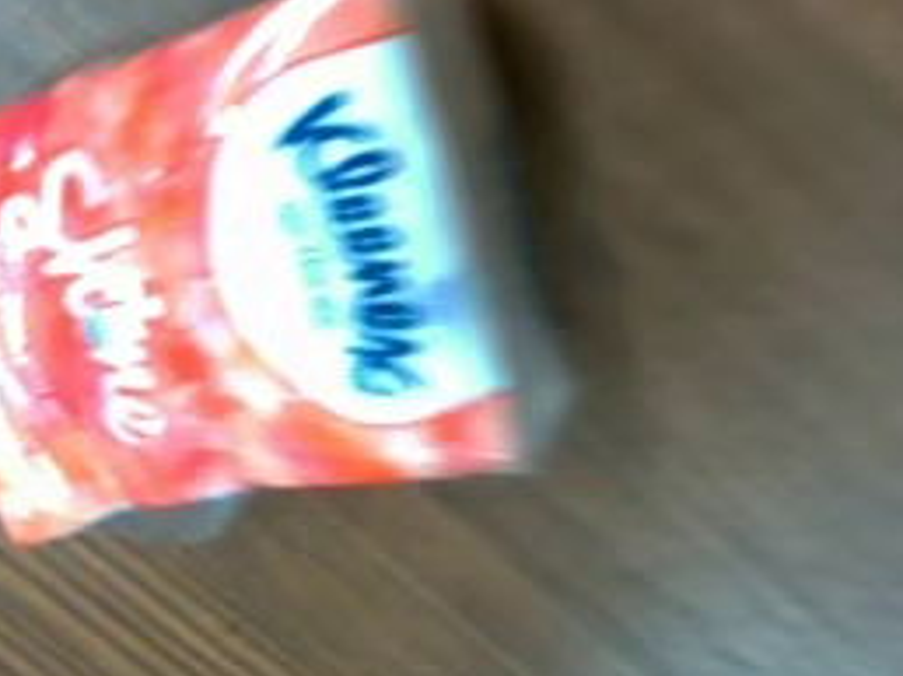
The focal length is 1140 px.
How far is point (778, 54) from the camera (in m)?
0.12
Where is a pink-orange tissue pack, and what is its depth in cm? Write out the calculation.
Pixel: (197, 274)
Opposite edges: (130, 60), (301, 486)
Size in the image = sqrt((301 - 130)**2 + (486 - 60)**2) = 459 px
Real size ~ 4.7 cm
Depth = focal length * real size / size in the image = 1140 * 4.7 / 459 = 11.7 cm
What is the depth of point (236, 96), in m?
0.11
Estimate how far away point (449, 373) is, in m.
0.11
